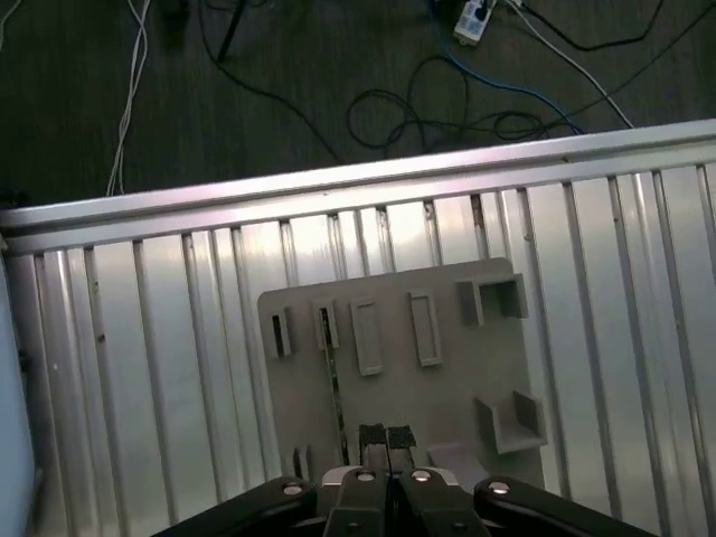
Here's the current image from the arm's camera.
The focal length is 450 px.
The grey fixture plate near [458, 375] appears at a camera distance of 35.5 cm.
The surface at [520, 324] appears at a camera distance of 36.1 cm.
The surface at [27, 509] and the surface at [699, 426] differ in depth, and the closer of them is the surface at [27, 509].
